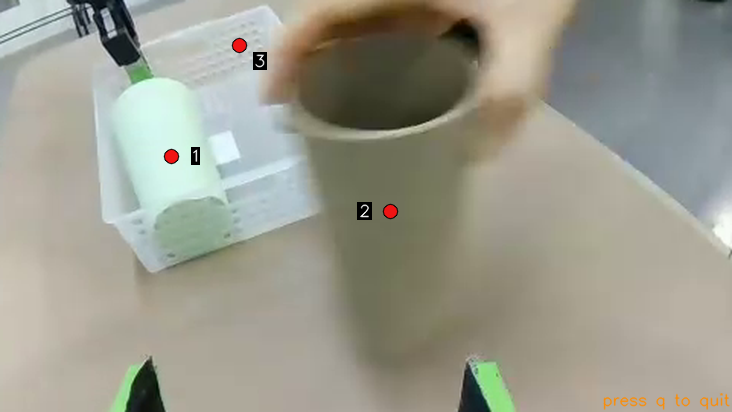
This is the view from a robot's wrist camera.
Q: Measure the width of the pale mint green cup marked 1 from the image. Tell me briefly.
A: Something like 70 millimeters.
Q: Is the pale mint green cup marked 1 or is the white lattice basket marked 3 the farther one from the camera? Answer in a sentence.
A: The white lattice basket is the more distant one.
